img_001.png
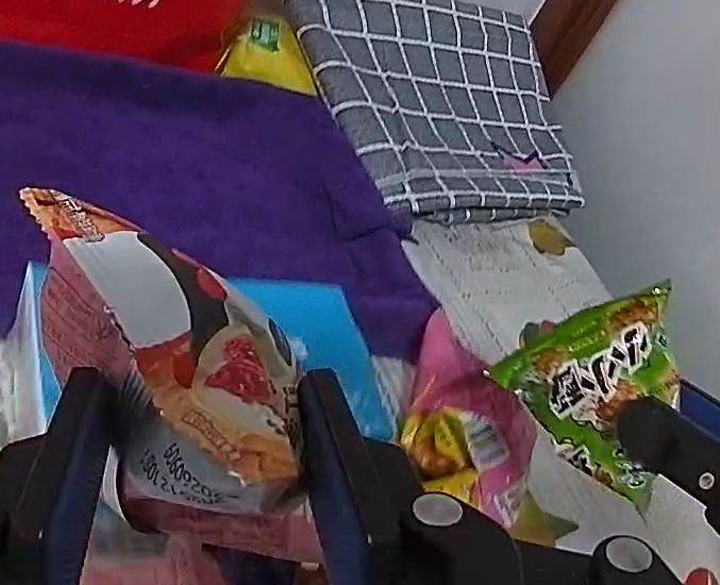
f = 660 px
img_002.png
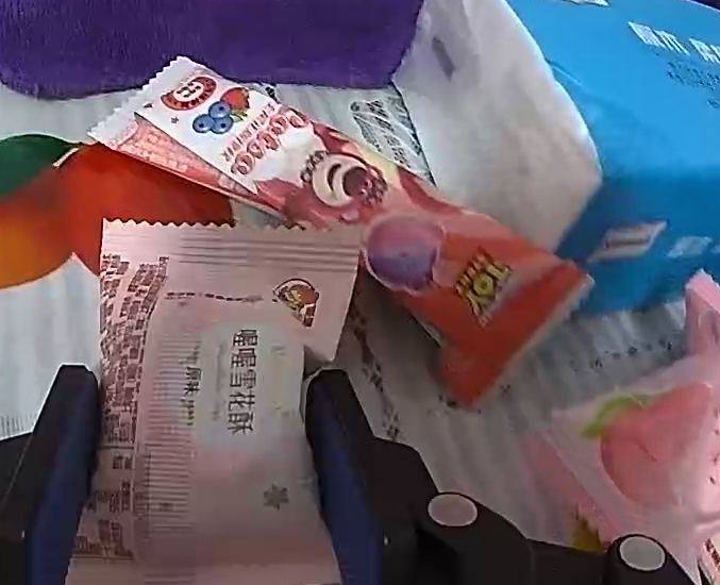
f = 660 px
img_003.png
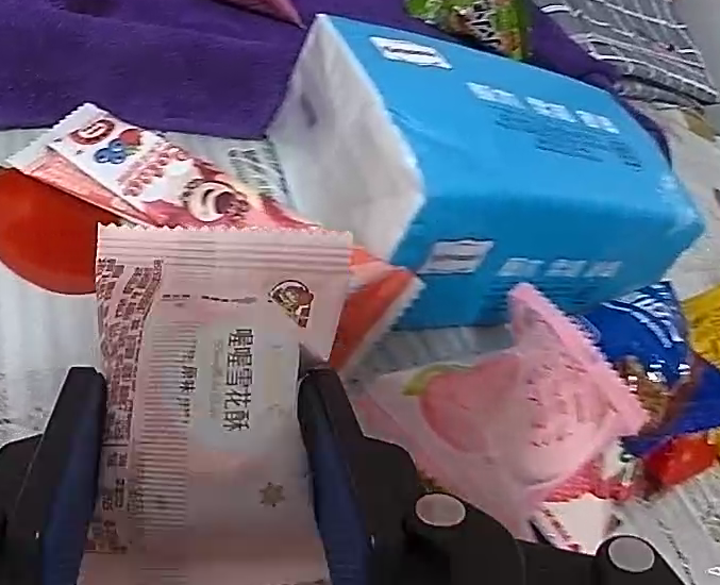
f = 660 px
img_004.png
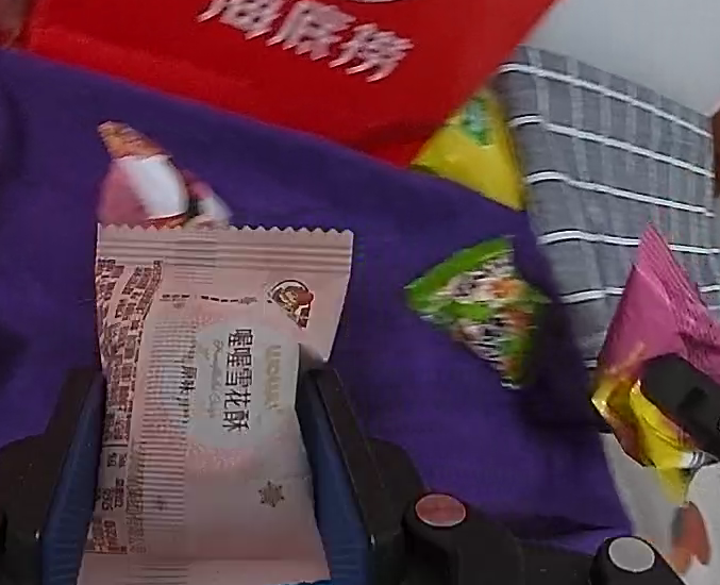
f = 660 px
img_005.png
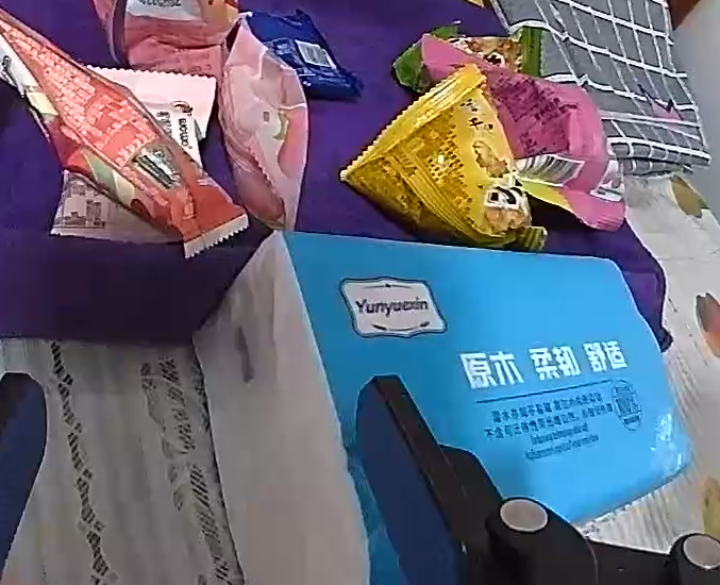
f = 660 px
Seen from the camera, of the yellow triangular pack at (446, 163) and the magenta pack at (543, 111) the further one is the magenta pack.
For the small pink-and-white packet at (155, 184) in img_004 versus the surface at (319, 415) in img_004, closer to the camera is the surface at (319, 415) in img_004.
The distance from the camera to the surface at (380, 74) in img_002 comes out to 194 mm.
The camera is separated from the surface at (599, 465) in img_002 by 109 mm.
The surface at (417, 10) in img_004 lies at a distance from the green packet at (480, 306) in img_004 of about 149 mm.
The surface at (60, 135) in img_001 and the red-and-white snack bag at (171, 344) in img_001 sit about 326 mm from each other.
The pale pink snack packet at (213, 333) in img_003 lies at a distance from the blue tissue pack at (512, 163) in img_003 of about 109 mm.
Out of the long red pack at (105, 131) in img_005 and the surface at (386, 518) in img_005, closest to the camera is the surface at (386, 518) in img_005.
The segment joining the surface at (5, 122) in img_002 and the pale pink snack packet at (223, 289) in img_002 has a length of 87 mm.
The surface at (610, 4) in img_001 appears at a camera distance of 710 mm.
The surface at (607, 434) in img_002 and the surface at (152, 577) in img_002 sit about 83 mm from each other.
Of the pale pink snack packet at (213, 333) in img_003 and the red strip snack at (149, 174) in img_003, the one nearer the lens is the pale pink snack packet.
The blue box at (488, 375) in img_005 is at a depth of 160 mm.
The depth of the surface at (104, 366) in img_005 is 168 mm.
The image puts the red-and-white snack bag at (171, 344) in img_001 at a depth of 103 mm.
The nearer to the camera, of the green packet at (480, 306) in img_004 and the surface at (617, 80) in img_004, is the green packet at (480, 306) in img_004.
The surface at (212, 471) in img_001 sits 100 mm from the camera.
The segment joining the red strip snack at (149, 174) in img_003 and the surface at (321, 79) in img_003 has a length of 65 mm.
